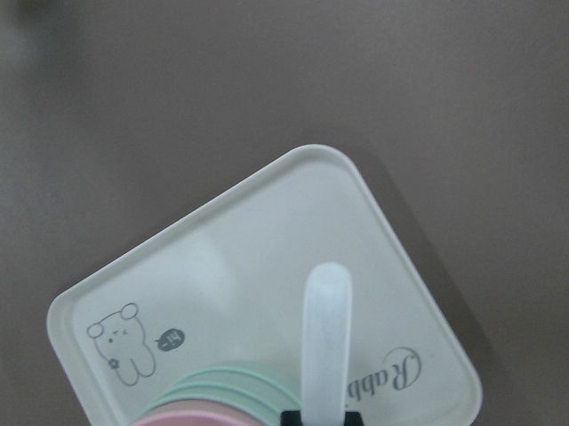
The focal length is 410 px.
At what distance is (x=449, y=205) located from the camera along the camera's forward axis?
0.27m

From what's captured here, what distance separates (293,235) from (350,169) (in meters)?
0.06

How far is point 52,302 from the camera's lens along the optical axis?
1.228ft

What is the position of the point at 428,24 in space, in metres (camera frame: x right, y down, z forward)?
(0.094, -0.124, 0.271)

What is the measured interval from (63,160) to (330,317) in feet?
1.03

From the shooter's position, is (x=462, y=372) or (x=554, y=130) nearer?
(x=554, y=130)

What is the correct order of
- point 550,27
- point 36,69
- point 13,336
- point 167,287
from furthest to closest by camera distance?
point 13,336 > point 36,69 > point 167,287 > point 550,27

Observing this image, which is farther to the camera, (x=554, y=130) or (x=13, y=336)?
(x=13, y=336)

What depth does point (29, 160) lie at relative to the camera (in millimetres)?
373

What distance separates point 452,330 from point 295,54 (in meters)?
0.22

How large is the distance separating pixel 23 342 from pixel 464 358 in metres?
0.38

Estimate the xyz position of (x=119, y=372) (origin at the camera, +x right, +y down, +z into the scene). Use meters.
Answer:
(-0.144, 0.139, 0.355)

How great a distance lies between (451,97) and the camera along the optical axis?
0.881ft

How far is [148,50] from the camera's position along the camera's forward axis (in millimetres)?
332

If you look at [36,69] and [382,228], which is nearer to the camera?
[382,228]

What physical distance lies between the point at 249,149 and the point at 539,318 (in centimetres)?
22.7

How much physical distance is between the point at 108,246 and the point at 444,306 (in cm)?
27.1

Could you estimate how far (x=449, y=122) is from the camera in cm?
27.0

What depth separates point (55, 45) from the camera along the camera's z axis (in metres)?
0.36

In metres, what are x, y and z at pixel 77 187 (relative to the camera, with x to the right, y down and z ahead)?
(-0.182, -0.021, 0.359)

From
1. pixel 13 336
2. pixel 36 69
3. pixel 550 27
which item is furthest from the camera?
pixel 13 336

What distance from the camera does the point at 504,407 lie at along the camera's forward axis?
269 millimetres

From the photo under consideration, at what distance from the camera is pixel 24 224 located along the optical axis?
0.38 metres
